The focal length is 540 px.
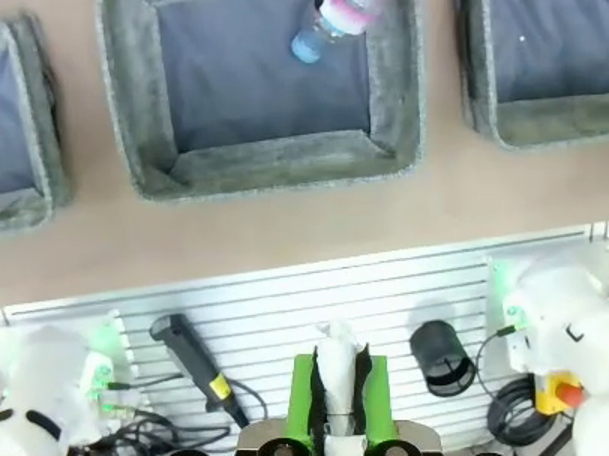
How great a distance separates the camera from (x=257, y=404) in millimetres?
879

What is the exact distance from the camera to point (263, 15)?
515 millimetres

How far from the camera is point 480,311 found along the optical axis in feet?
2.806

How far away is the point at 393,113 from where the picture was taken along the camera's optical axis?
560 millimetres

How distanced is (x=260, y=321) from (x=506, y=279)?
393 mm

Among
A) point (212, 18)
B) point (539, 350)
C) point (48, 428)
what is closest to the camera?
point (212, 18)

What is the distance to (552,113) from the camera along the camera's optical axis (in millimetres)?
574

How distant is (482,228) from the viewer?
2.080ft

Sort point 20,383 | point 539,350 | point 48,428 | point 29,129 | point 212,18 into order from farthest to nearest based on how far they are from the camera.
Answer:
point 539,350 > point 20,383 > point 48,428 > point 212,18 > point 29,129

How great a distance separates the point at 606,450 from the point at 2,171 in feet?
2.433

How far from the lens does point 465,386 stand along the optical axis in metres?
0.816

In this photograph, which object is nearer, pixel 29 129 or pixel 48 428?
pixel 29 129

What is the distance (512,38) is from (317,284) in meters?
0.443

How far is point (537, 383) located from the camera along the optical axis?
0.878m

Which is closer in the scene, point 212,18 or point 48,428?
point 212,18

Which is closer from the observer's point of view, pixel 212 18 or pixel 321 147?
pixel 212 18

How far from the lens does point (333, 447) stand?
125 mm

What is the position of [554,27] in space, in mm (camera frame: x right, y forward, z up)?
(276, 537, 226)

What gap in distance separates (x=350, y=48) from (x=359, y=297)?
0.407 m

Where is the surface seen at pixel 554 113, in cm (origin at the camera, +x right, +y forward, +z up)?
(28.6, 57.4, 13.5)

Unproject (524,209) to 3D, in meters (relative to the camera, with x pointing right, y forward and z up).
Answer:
(0.267, 0.629, 0.025)

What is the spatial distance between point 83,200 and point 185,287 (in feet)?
0.831

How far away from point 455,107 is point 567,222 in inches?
8.71
